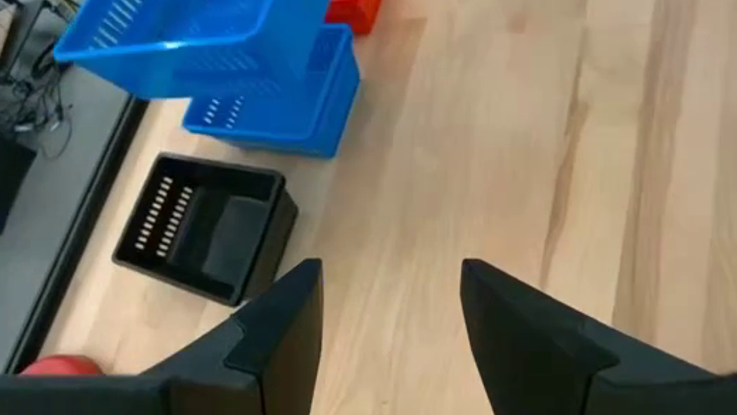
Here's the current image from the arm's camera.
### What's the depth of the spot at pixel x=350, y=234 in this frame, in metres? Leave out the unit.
0.391

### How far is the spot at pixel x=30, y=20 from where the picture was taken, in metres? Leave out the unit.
2.457

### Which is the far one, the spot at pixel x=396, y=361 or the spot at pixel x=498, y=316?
spot at pixel x=396, y=361

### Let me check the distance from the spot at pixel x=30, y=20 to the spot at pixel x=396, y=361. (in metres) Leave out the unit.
3.077

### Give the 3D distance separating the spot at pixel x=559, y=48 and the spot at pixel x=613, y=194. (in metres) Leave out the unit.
0.132

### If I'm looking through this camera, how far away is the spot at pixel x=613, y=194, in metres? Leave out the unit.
0.324

